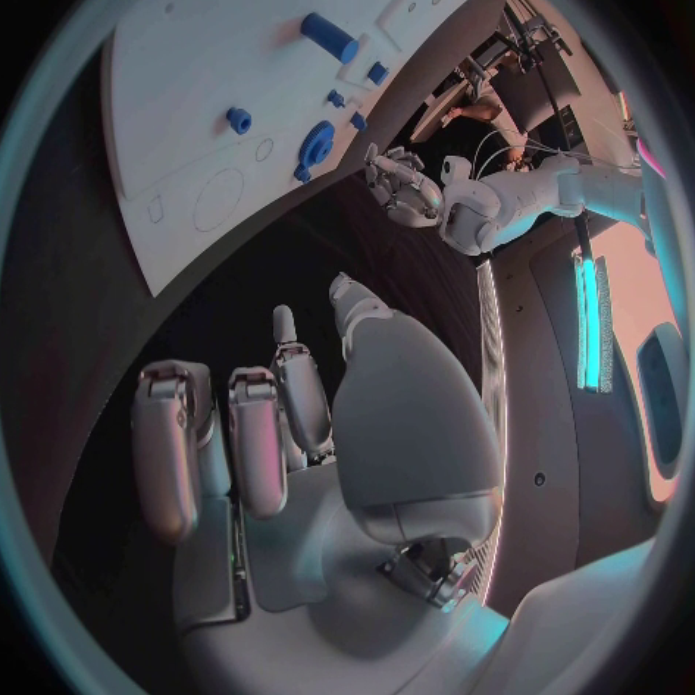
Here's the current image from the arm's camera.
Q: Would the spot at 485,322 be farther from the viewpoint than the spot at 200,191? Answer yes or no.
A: yes
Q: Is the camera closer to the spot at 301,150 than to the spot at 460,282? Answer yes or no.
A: yes
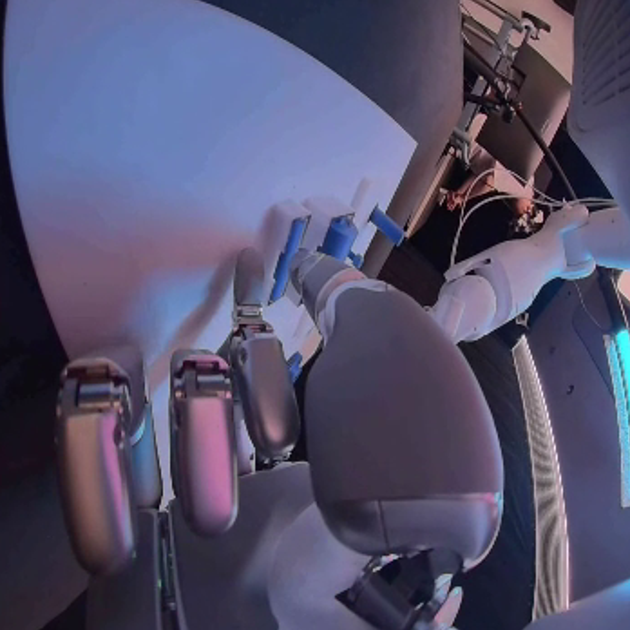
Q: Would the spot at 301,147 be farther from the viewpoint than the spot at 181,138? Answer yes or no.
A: yes
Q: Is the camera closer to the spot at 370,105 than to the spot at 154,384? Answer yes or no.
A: no
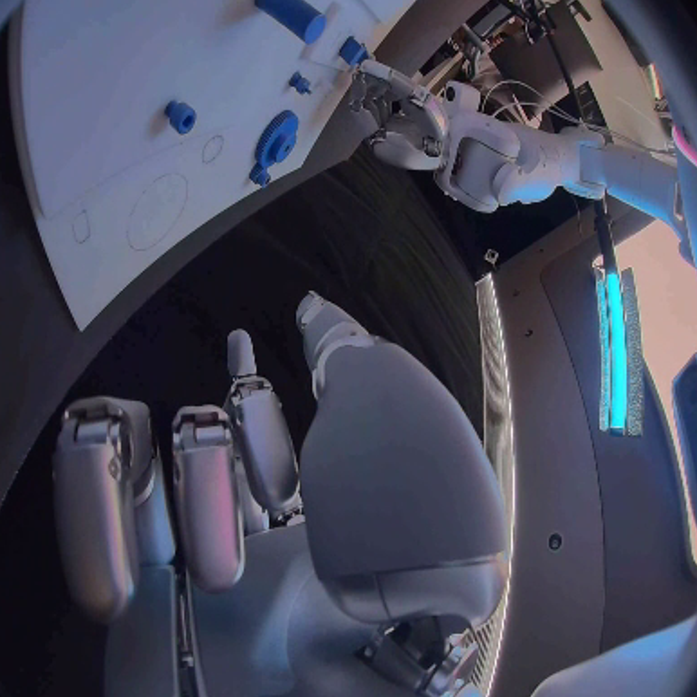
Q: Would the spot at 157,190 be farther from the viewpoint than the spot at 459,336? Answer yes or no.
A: no
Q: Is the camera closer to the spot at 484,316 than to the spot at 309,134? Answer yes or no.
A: no
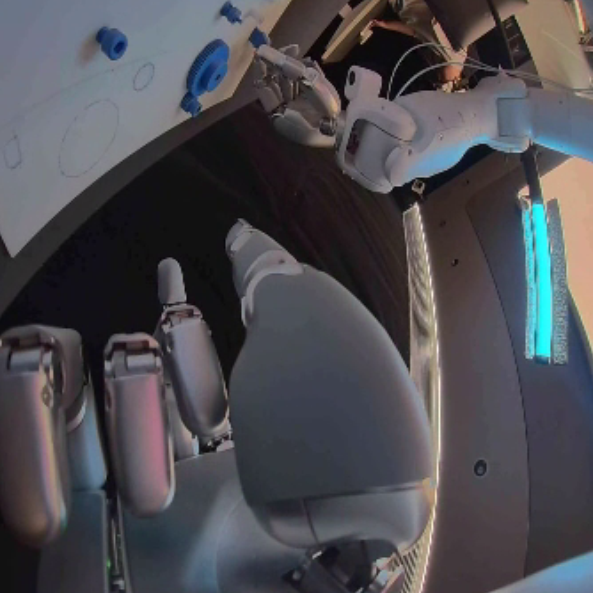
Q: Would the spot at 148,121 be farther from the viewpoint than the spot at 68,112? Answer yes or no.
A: yes
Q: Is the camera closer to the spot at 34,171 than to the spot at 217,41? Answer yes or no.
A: yes
